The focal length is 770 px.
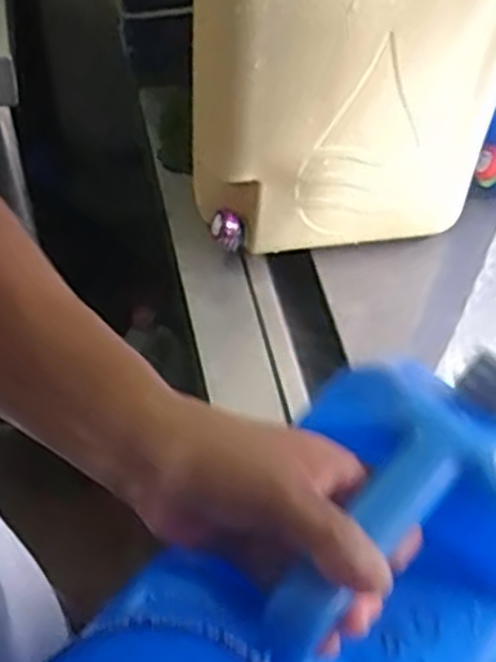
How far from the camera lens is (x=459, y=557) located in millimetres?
355

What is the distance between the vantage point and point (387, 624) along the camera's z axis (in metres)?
0.342

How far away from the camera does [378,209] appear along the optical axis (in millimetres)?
947

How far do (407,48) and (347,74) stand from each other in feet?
0.191

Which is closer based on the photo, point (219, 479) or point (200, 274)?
point (219, 479)

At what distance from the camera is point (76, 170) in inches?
54.10

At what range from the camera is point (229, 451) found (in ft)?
1.010

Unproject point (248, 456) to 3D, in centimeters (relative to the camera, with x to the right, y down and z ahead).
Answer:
(0.0, 5.1, 30.6)

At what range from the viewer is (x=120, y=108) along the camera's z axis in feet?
4.070

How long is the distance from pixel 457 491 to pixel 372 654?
0.084 metres

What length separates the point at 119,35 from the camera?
1.174 m

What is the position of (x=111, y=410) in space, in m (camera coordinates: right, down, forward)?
(-0.061, 0.036, 0.341)

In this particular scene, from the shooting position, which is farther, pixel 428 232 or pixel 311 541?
pixel 428 232

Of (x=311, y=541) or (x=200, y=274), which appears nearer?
(x=311, y=541)

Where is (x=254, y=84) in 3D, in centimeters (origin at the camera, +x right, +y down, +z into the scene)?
(0.4, -22.7, 80.5)

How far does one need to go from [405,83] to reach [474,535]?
0.589 meters

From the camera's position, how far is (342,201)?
920 millimetres

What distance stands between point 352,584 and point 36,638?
0.196m

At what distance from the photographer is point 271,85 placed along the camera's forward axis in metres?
0.810

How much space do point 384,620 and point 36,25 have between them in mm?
1183

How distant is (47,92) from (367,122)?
0.684 metres
